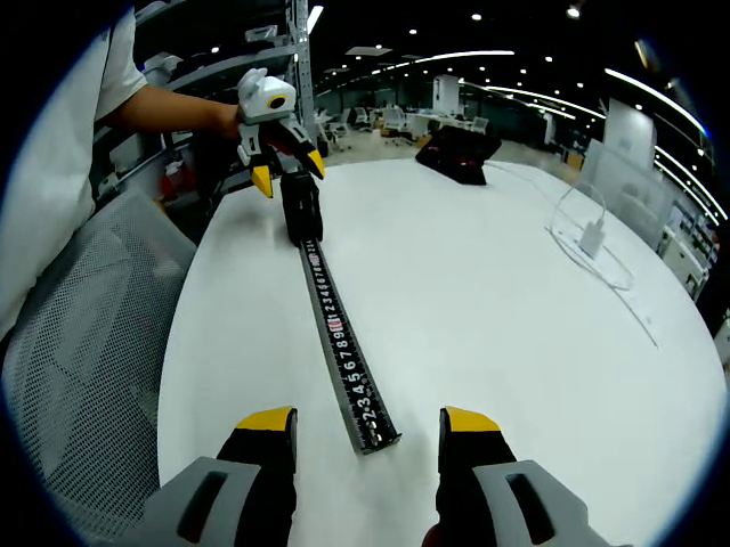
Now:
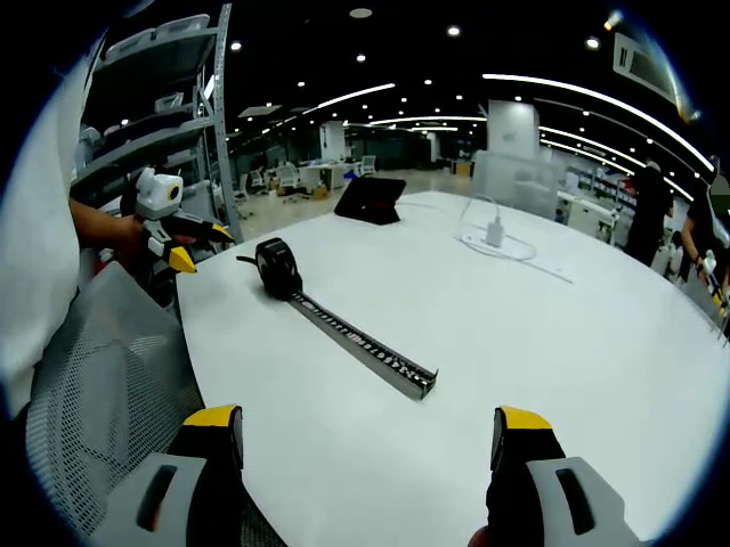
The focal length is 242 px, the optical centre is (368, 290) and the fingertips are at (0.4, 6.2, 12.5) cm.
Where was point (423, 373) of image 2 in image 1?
[384, 423]
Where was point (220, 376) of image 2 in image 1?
[194, 320]
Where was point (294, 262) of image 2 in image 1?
[317, 202]
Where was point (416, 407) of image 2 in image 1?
[354, 460]
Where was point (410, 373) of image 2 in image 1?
[369, 412]
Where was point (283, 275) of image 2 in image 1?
[302, 214]
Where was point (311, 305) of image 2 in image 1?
[317, 261]
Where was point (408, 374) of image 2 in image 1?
[366, 413]
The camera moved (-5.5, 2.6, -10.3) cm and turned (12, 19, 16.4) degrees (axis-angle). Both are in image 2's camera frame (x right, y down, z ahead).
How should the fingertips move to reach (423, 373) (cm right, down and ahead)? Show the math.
In image 1: (384, 423)
Lens distortion: significant, but it mostly cancels in the depth
Without the rotation = (384, 423) rotated by (-12, -19, -16.4) degrees = (351, 500)
Parallax in y = 500 - 373 = 127 px
Pixels from centre = 500 - 290 = 210 px
Depth = (focal length * move down - pixels from centre * move ahead) / parallax = (242 * 2.6 - 210 * (-10.3)) / 127 = (629.2 - (-2163)) / 127 = 2792.2 / 127 = 22.0 cm
Right of the camera ~ 5.3 cm
Down from the camera ~ 8.1 cm
Offset = (right, down, depth) - fingertips = (5.3, 8.1, 22.0) - (0.4, 6.2, 12.5) = (4.9, 1.9, 9.5) cm
Between the fingers? no
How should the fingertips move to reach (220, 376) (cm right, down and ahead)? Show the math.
In image 1: (194, 320)
Lens distortion: too large to triangulate
Depth ~ 22.6 cm
Right of the camera ~ -16.9 cm
Down from the camera ~ 9.9 cm
Offset = (right, down, depth) - fingertips = (-16.9, 9.9, 22.6) - (0.4, 6.2, 12.5) = (-17.3, 3.7, 10.1) cm
Between the fingers? no
